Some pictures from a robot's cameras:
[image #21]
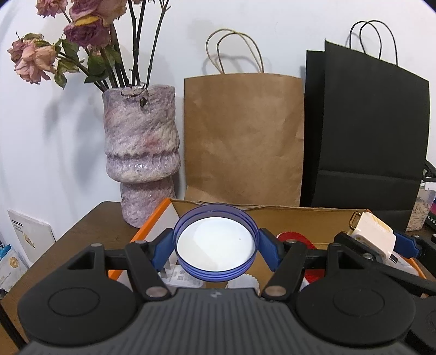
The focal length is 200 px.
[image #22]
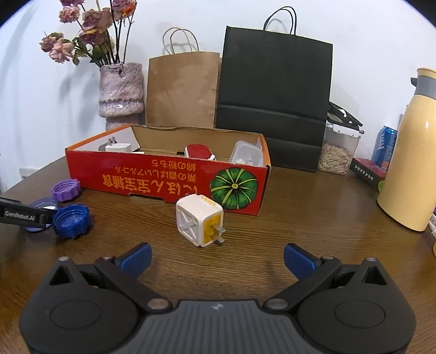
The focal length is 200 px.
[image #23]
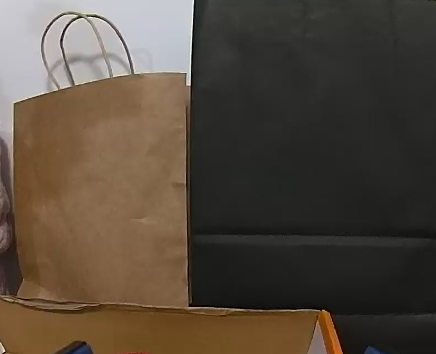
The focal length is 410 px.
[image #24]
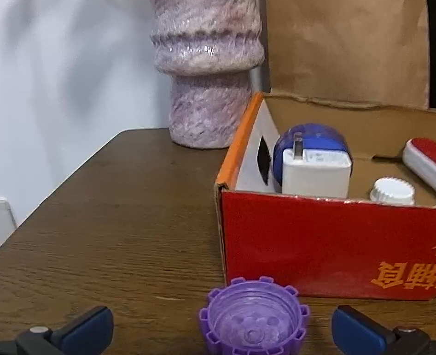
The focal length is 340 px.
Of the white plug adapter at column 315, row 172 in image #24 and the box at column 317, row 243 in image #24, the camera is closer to the box.
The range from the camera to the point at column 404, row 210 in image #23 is two hundred ninety-two millimetres.
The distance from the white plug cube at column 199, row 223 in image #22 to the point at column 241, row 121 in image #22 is three hundred fifteen millimetres.
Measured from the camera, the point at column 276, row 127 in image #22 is four hundred twenty-three millimetres away.
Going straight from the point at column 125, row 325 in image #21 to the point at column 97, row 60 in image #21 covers three hundred forty-six millimetres.
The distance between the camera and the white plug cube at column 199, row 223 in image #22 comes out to one hundred ninety millimetres.
